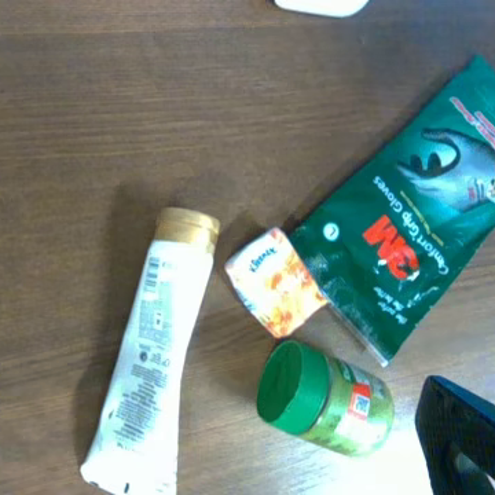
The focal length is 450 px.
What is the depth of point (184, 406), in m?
0.355
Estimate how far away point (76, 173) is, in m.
0.352
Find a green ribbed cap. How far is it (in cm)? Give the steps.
Pixel: (296, 380)
Edges: (280, 428), (307, 347)
Size in the image = √((307 − 280)² + (428 − 347)²) = 85 px
Physical size ≈ 6.1 cm
Distance = focal length × physical size / size in the image = 450 × 6.1 / 85 = 32.3 cm
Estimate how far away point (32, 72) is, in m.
0.350
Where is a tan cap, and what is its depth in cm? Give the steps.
Pixel: (186, 226)
Edges: (157, 220), (218, 236)
Size in the image = √((218 − 157)² + (236 − 220)²) = 63 px
Physical size ≈ 4.7 cm
Distance = focal length × physical size / size in the image = 450 × 4.7 / 63 = 33.6 cm
